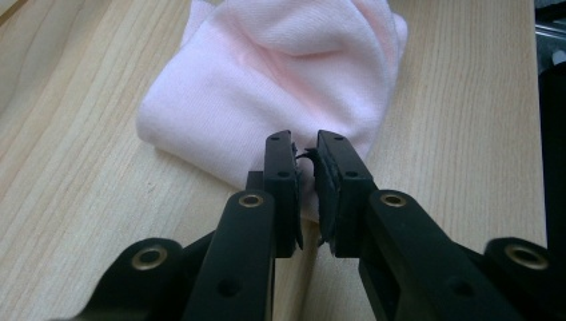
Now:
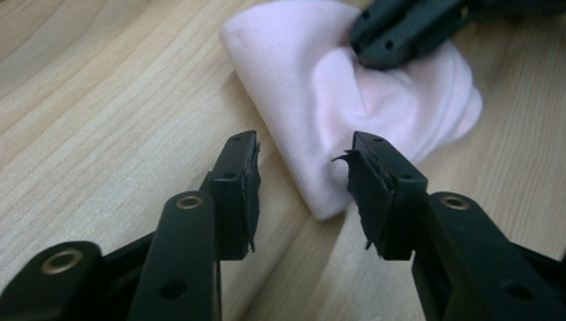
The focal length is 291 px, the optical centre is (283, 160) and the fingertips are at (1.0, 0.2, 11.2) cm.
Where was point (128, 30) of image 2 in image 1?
[53, 77]
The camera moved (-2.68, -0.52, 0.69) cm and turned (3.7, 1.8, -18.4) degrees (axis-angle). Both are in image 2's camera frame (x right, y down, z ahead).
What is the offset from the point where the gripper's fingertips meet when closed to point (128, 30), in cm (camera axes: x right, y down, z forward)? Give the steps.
In image 1: (53, 77)
Lens distortion: small
Without the rotation = (53, 77) rotated by (-3.7, -1.8, 18.4) degrees = (79, 26)
Shift in x = 79 − 128 = -49 px
Pixels from centre = 79 − 283 = -204 px
Depth = (focal length × move right − pixels from centre × move ahead) ÷ shift = (291 × (-2.68) − (-204) × 0.69) ÷ (-49) = (-779.88 − (-140.76)) ÷ (-49) = -639.12 ÷ (-49) = 13.0 cm
Right of the camera = (x − centre x) × depth ÷ focal length = (128 − 283) × 13.0 ÷ 291 = -6.9 cm
Down from the camera = (y − centre y) × depth ÷ focal length = (30 − 160) × 13.0 ÷ 291 = -5.8 cm
From the fingertips = (right, down, depth) − fingertips = (-6.9, -5.8, 13.0) − (1.0, 0.2, 11.2) = (-7.9, -6.0, 1.8) cm
Is that point where the fingertips would close? no
